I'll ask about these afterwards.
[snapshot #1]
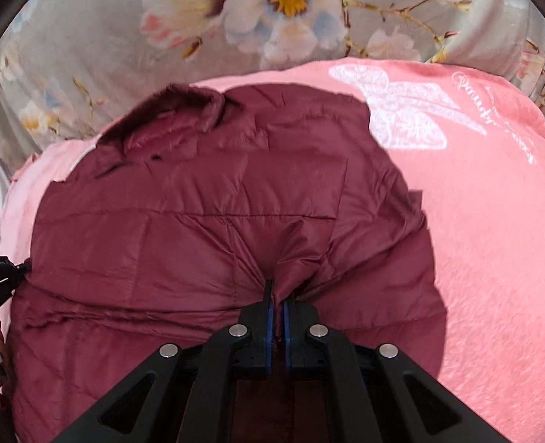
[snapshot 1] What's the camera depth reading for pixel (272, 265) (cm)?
approx. 11.8 cm
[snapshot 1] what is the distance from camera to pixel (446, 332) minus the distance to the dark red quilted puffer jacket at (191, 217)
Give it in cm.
approx. -6.1 cm
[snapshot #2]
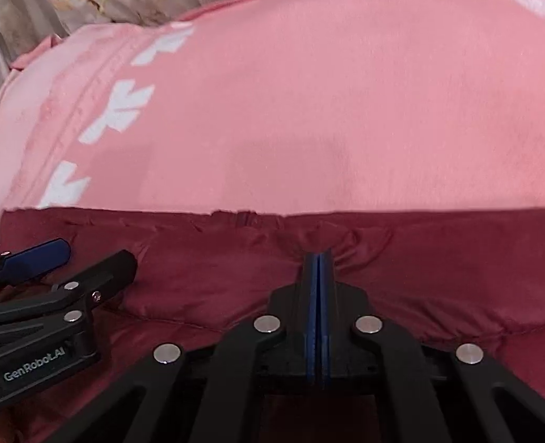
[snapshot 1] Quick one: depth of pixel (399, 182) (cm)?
approx. 12.8 cm
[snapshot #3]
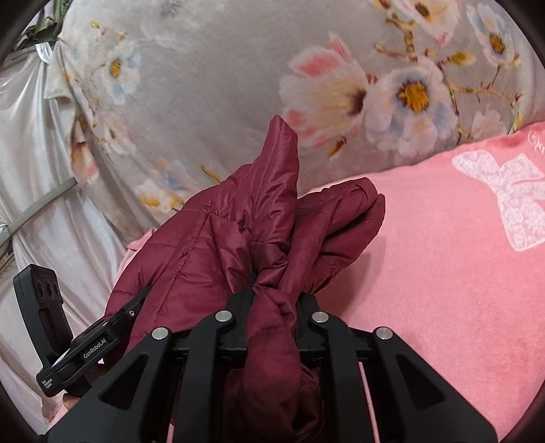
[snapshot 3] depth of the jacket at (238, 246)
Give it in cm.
approx. 11.6 cm
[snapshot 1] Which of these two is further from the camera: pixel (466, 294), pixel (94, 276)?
pixel (94, 276)
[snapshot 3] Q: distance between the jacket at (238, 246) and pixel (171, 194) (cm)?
approx. 53.2 cm
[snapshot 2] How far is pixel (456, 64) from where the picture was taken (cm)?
approx. 22.8 cm
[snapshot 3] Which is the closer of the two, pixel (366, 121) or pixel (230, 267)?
pixel (230, 267)
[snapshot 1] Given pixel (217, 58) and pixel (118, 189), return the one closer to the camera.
pixel (118, 189)
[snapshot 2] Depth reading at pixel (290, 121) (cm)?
approx. 26.2 cm
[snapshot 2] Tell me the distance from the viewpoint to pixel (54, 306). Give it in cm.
approx. 10.7 cm
